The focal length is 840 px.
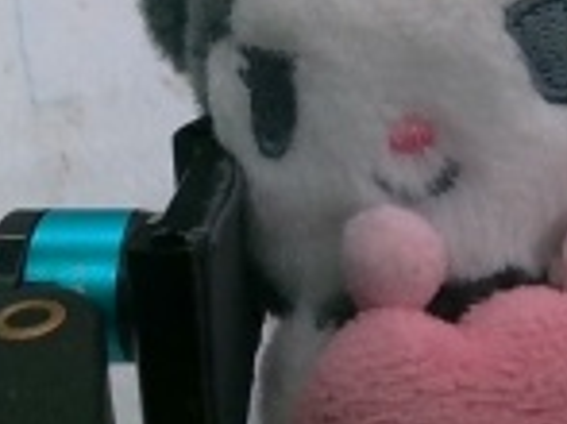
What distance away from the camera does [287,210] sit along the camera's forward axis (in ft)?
0.276

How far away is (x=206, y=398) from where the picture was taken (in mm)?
80

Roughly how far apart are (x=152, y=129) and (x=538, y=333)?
16.9cm

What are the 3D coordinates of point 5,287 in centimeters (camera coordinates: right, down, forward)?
(-2.5, 0.7, 7.8)

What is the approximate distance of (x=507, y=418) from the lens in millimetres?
65

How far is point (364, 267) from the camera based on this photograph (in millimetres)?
77

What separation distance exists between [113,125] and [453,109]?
6.39 inches

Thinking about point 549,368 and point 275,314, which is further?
point 275,314

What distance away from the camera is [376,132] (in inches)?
3.08

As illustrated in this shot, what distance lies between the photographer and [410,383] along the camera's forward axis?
0.218 feet

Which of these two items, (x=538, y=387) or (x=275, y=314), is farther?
(x=275, y=314)

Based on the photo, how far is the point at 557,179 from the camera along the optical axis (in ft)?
0.253

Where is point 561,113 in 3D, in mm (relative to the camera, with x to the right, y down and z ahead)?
(26, -9, 75)

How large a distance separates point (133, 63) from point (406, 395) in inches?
7.58

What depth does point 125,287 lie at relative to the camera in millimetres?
82

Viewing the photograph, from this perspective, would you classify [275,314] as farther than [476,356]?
Yes

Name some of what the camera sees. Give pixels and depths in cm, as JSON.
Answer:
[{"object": "plush toy", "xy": [445, 117], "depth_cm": 7.6}]

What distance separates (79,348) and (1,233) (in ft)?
0.077
